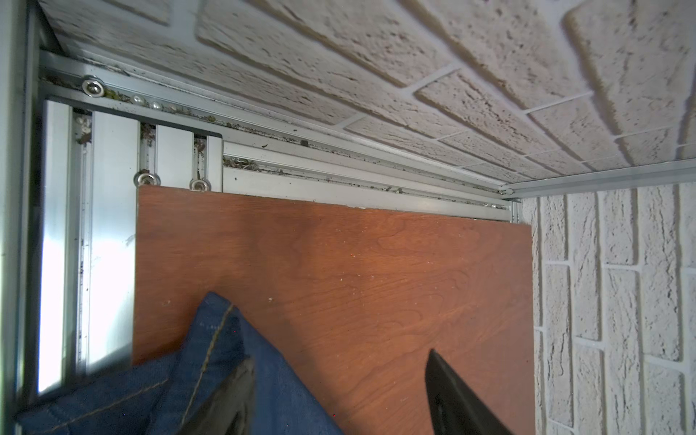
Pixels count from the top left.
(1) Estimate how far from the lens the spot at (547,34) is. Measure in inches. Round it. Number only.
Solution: 5
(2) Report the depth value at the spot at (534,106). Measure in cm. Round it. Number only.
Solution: 22
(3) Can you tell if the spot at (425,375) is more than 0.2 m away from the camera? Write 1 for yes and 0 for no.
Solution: 0
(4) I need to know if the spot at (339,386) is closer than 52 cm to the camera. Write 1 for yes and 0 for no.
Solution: 1
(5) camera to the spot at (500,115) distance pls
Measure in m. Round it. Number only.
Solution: 0.24
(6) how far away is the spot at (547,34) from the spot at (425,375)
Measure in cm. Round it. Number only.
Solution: 18
